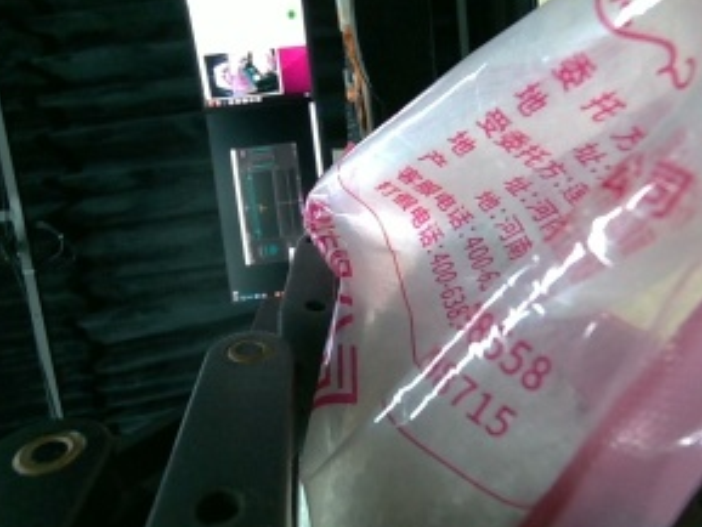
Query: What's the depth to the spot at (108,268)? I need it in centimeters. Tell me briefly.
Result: Looking through the camera, the spot at (108,268) is about 227.6 centimeters away.
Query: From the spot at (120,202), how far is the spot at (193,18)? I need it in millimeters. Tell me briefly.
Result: The 3D distance between the spot at (120,202) and the spot at (193,18) comes to 806 millimeters.
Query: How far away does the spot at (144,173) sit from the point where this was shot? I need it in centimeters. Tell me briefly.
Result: From where the picture was taken, the spot at (144,173) is about 223.4 centimeters away.
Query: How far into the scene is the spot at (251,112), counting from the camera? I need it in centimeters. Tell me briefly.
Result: The estimated depth of the spot at (251,112) from the camera is 197.9 centimeters.
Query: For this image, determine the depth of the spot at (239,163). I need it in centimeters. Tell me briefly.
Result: In this image, the depth of the spot at (239,163) is roughly 199.4 centimeters.
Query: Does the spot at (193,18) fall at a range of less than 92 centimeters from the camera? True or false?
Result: false
